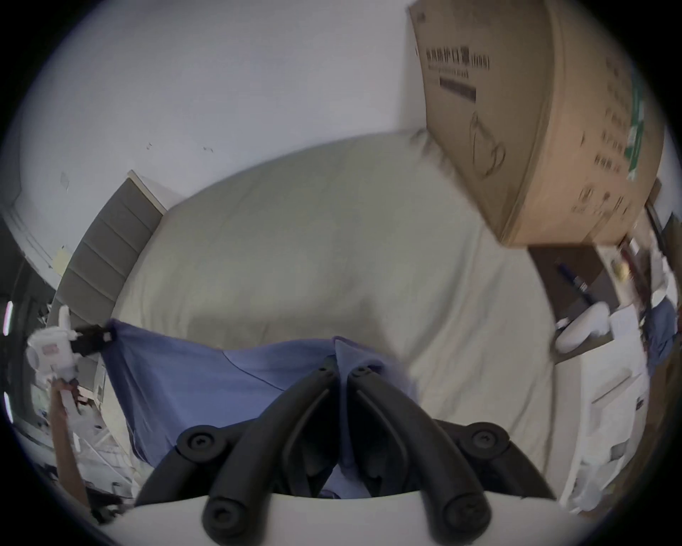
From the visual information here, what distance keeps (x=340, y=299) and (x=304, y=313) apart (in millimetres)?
64

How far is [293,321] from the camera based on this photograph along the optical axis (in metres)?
0.322

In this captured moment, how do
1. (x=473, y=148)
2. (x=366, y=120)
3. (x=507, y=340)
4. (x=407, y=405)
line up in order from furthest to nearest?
(x=366, y=120), (x=473, y=148), (x=507, y=340), (x=407, y=405)

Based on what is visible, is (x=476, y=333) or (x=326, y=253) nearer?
(x=476, y=333)

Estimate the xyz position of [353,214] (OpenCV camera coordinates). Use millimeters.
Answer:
(28, -127, 422)

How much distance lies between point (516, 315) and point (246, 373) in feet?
1.425

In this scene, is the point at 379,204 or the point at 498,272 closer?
the point at 498,272

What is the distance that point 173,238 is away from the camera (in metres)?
0.653

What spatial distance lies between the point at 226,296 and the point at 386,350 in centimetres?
33.9

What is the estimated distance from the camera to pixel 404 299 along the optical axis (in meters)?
0.297

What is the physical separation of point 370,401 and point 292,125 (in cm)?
88.7

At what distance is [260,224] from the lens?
491 millimetres

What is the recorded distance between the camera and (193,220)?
0.665 m

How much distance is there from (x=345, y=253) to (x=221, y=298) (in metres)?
0.286

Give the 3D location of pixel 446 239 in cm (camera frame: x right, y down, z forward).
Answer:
(19.3, -6.1, 33.4)

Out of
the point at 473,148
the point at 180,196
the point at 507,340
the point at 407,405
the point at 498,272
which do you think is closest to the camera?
the point at 407,405

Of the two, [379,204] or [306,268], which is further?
[379,204]

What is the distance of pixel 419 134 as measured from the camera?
58.7 cm

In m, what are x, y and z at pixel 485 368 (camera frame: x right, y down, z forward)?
(0.198, 0.131, 0.211)

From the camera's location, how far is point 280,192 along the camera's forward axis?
0.558 meters

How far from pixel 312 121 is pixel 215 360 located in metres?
0.831

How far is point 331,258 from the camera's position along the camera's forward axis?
1.221ft

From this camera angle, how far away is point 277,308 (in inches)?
13.48
